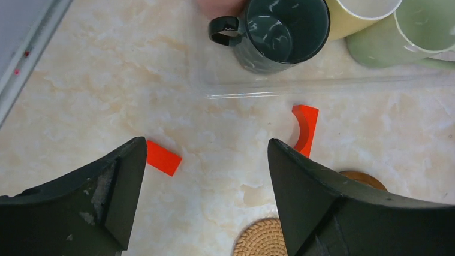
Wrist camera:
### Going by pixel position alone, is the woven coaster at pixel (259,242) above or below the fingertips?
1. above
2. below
2

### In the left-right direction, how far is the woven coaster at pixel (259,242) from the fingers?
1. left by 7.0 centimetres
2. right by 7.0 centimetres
2

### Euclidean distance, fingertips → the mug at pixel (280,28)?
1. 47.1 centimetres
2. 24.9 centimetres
2

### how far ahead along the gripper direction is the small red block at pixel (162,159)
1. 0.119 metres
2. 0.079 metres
2

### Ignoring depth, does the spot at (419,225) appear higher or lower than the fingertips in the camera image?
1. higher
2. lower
2

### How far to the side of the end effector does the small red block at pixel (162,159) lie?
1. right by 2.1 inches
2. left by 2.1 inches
2

